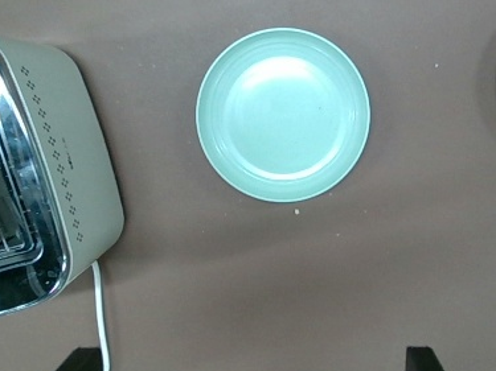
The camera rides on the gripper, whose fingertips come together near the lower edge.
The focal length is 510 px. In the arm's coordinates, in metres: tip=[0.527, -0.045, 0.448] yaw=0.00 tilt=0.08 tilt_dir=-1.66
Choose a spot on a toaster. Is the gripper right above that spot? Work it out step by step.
Toaster: at (0, 104)
Going straight down, the gripper lands at: (282, 154)
Error right in the image ~ -0.229 m
Error up in the image ~ 0.072 m
Image right, in the arm's axes = (cos(yaw), sin(yaw)) = (cos(0.00), sin(0.00)) = (1.000, 0.000)
Image up, in the arm's axes = (-sin(yaw), cos(yaw)) = (0.000, 1.000)
Move = error right * image right + error up * image up = -0.229 * (1.000, 0.000) + 0.072 * (0.000, 1.000) = (-0.229, 0.072) m
Target = tip + move = (0.527, -0.045) + (-0.229, 0.072) = (0.298, 0.027) m
Length of the move = sqrt((-0.229)**2 + 0.072**2) = 0.240 m
Lined up (within 0.02 m)? 0.240 >= 0.02, so no
